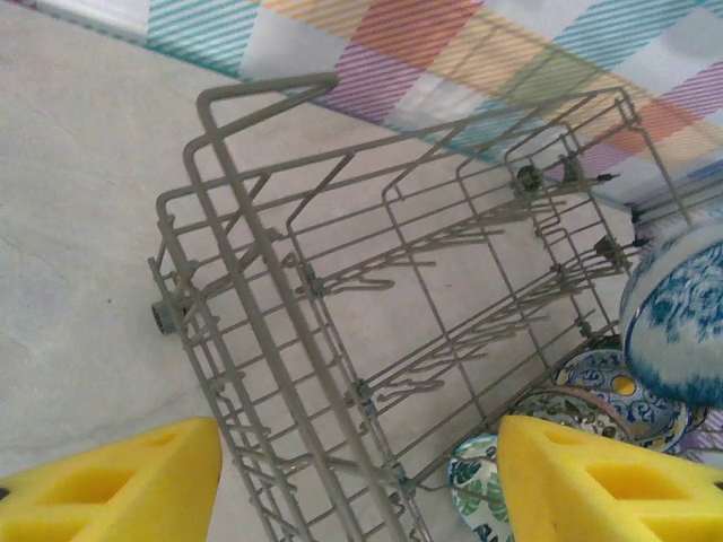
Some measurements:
The depth of pixel (x=379, y=20) exceeds that of pixel (x=61, y=356) by 0.088 m.
The camera sees pixel (x=523, y=40) at a depth of 0.424 m.
The camera's distance to pixel (x=179, y=162) comes out to 0.395 m.
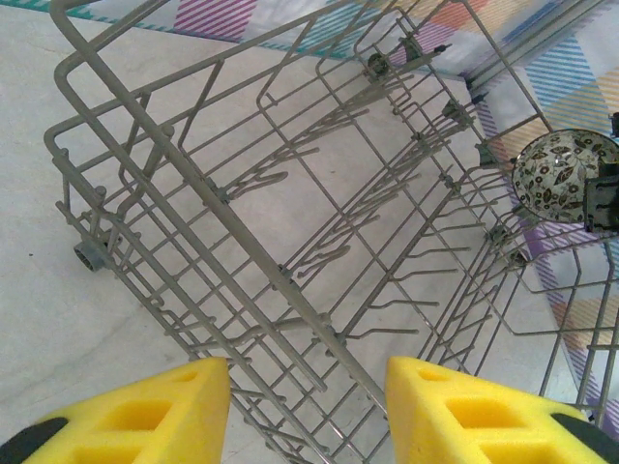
The camera sees pixel (x=202, y=192) at a depth of 0.133 m.
The camera's distance to pixel (x=352, y=170) comes out to 0.508 m.
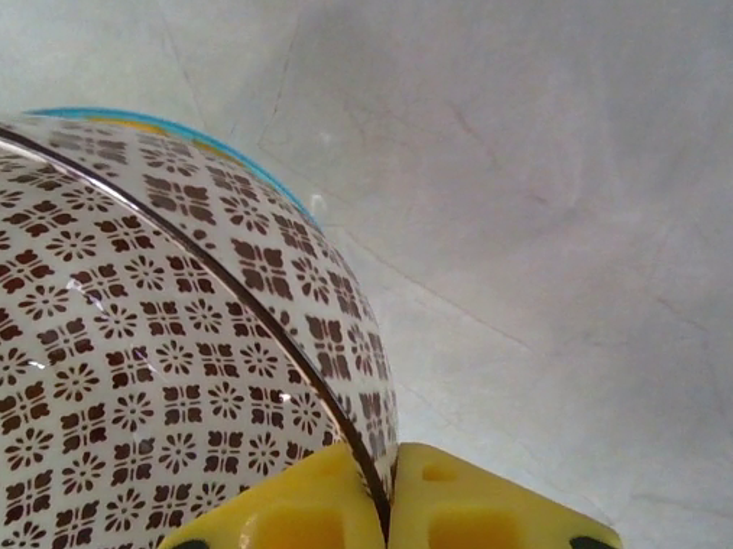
The camera sees pixel (x=271, y=94) at a depth of 0.174 m.
The camera's distance to pixel (x=327, y=380) comes out to 0.071 m.
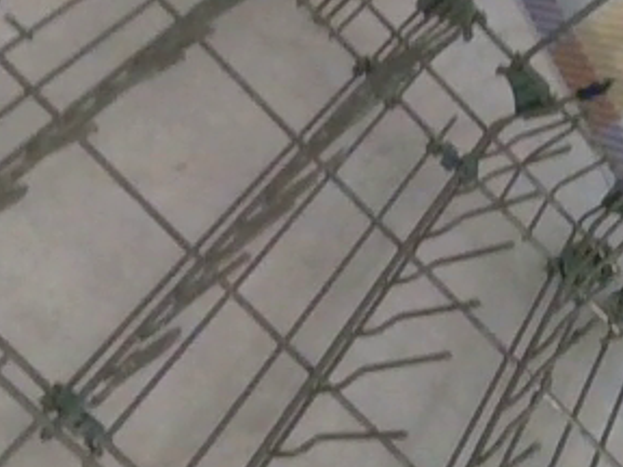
The camera sees pixel (x=184, y=353) at a depth of 0.451 m.
The camera's distance to pixel (x=52, y=247) comes out to 0.433 m.
